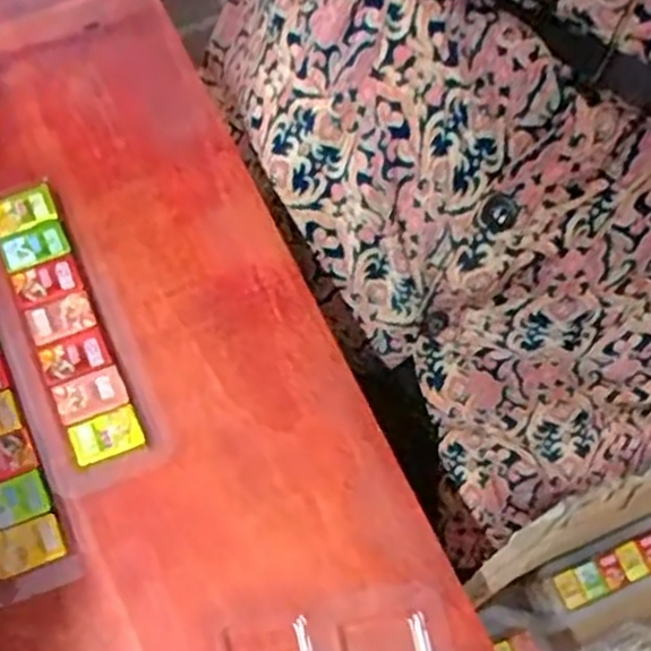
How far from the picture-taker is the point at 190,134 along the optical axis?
1.126ft

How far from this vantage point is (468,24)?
347 mm

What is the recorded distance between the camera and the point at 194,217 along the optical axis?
326 millimetres

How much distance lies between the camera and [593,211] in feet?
1.141

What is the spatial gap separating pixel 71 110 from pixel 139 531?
0.615 feet

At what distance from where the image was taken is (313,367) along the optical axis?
29.9 centimetres

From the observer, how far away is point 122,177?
332mm

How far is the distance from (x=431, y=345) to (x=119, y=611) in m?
0.212

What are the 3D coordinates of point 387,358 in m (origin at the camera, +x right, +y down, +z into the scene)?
(0.032, 0.020, 0.416)

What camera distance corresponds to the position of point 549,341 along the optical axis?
0.386m

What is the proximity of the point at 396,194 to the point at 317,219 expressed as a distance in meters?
0.043

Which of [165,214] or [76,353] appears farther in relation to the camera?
[165,214]

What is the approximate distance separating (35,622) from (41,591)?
1.1 cm

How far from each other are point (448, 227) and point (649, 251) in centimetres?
9.0

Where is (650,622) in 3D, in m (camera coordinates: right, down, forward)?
(0.261, 0.242, 0.614)

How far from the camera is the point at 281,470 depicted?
11.05 inches

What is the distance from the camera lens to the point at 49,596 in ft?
0.817

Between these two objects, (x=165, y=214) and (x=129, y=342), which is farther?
(x=165, y=214)

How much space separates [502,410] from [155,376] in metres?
0.192

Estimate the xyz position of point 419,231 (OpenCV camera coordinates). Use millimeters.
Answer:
(41, -39, 371)
